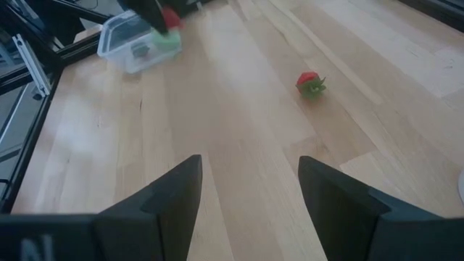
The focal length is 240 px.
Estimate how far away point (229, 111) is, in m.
0.362
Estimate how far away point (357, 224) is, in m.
0.066
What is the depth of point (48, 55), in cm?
60.7
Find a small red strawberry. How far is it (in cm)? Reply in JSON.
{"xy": [309, 83], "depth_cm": 31.8}
